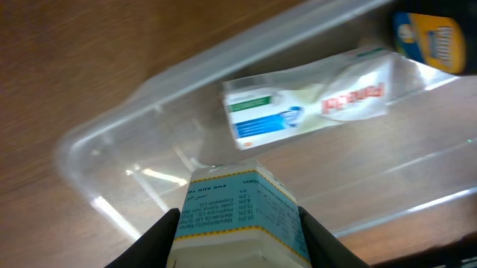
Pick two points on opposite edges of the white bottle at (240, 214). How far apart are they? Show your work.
Physical size ≈ 3.9 cm
Opposite edges: (181, 214), (297, 214)
Size in the image = 297 - 181 = 116 px
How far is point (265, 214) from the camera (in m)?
0.071
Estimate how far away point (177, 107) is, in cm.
21.0
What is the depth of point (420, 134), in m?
0.239
